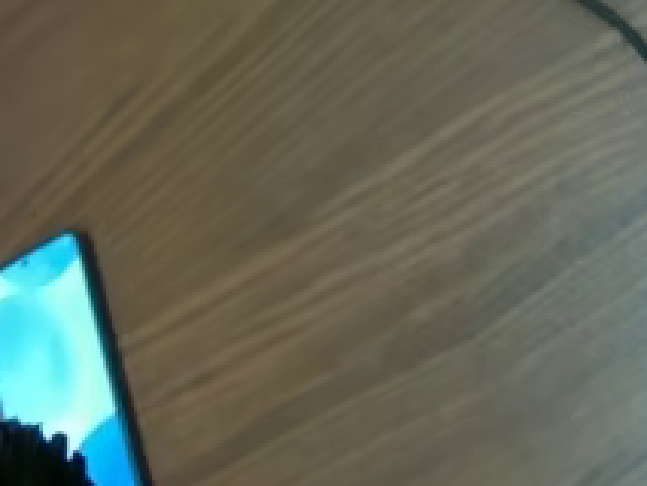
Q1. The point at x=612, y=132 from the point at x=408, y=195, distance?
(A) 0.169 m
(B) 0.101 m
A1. B

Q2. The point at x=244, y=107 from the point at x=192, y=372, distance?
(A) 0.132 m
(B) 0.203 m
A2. A

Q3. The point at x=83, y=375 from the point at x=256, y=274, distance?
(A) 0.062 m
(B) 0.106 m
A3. B

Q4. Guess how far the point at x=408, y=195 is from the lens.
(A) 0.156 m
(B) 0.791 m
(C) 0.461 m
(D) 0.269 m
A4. C

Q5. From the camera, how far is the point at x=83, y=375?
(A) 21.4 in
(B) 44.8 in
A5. A

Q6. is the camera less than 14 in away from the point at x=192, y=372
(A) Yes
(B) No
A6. B

